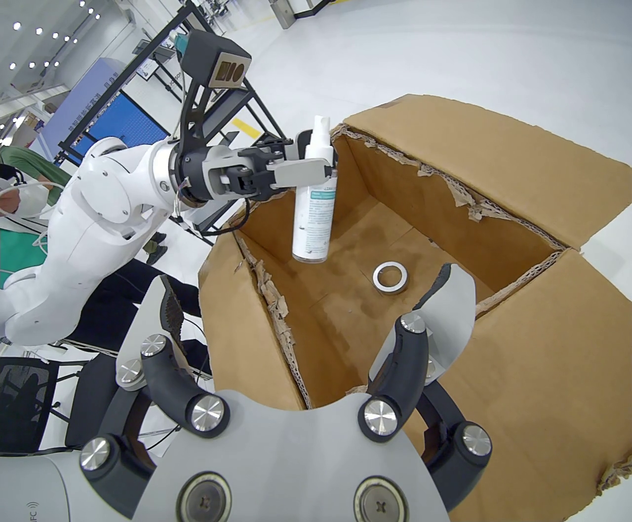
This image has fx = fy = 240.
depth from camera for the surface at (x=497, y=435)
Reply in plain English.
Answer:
The camera is separated from the surface at (x=497, y=435) by 0.129 m.
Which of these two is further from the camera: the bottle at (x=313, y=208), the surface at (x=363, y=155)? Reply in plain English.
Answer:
Between the bottle at (x=313, y=208) and the surface at (x=363, y=155), the one lying at greater depth is the surface at (x=363, y=155).
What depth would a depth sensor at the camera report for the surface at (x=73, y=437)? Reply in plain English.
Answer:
The camera's distance to the surface at (x=73, y=437) comes out to 0.921 m.
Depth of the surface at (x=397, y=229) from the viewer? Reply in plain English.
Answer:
The scene depth at the surface at (x=397, y=229) is 0.393 m.
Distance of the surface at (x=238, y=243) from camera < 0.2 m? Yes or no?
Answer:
no
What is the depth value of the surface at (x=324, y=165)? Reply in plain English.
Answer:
The scene depth at the surface at (x=324, y=165) is 0.209 m.
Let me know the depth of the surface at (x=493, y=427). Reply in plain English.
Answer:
The z-distance from the camera to the surface at (x=493, y=427) is 0.131 m.
